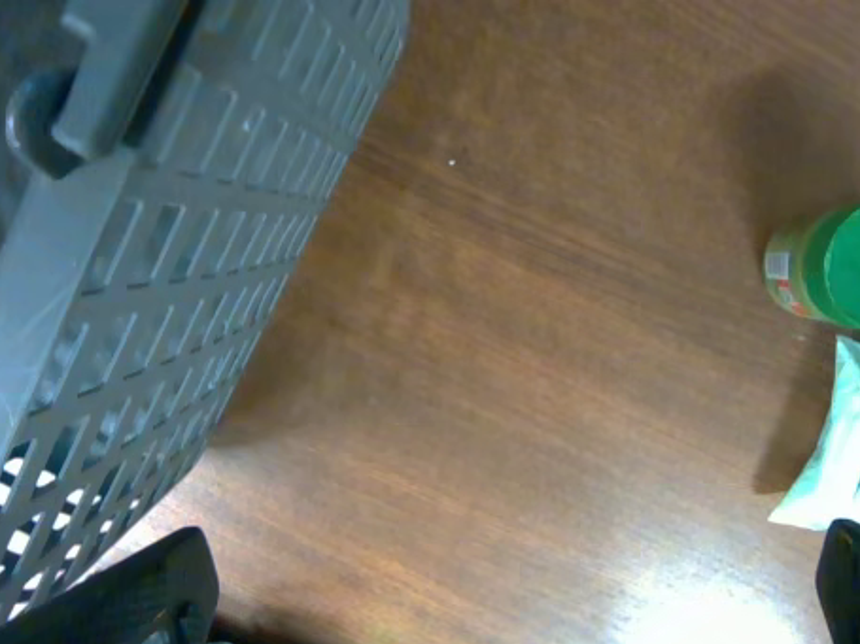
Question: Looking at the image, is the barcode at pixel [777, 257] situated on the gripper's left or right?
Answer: Right, that's it.

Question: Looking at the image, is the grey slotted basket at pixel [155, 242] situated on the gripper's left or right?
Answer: Left, that's it.

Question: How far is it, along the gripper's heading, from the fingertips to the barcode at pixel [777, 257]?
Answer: Roughly 10.8 inches.

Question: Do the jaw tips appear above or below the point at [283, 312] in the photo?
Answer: The jaw tips appear below the point at [283, 312] in the photo.

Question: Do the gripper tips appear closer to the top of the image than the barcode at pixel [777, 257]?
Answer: No.

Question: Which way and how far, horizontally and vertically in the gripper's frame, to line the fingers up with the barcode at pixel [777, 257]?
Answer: Shift 5.9 inches to the right and 1.7 inches down.

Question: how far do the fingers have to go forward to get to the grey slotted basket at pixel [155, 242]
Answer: About 4.2 inches.

